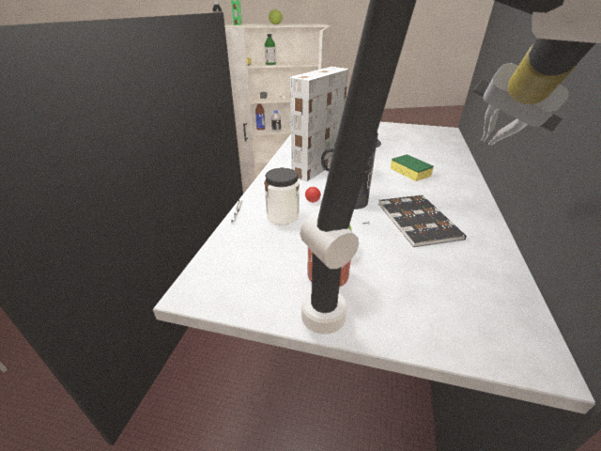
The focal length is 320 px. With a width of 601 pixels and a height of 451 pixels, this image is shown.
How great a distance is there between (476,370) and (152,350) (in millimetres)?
1108

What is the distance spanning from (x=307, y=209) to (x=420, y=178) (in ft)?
1.236

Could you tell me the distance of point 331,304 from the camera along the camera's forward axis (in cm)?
49.6

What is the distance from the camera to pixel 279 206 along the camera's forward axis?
0.727m

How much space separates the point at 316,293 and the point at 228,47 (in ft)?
5.554

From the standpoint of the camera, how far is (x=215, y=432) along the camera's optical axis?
1.081 m

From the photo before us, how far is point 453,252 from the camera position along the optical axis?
685 mm

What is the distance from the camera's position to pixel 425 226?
2.428 ft

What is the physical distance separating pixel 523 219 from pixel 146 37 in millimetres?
1102

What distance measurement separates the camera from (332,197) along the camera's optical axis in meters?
0.399

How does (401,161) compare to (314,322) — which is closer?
(314,322)

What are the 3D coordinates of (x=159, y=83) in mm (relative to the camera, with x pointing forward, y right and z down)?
(1017, -448, -451)

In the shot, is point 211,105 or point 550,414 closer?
point 550,414

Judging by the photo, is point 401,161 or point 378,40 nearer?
point 378,40

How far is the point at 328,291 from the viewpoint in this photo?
0.478 meters

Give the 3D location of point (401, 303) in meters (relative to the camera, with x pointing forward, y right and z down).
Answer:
(0.569, 0.179, 0.137)

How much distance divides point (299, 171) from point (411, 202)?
1.078 feet

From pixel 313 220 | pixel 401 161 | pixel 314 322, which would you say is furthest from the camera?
pixel 401 161

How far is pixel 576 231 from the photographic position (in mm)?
517

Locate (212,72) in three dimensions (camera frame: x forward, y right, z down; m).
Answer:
(1.324, -0.362, -0.630)

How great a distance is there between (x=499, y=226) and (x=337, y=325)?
0.511 metres

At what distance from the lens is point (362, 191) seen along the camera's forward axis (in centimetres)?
79.6

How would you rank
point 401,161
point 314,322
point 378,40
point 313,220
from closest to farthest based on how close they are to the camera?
point 378,40 < point 313,220 < point 314,322 < point 401,161
